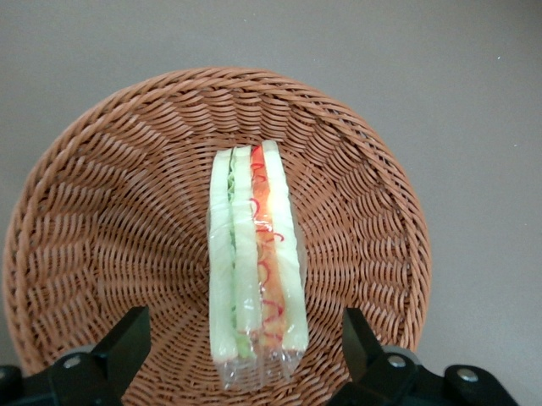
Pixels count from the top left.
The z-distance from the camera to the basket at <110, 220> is 26.1 cm.
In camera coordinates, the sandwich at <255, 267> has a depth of 17.1 cm.
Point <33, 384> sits 10.1 cm from the camera.
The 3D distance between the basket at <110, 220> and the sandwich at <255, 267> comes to 15.2 cm.
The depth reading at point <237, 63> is 27.1 cm.
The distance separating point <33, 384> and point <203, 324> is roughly 17.9 cm.
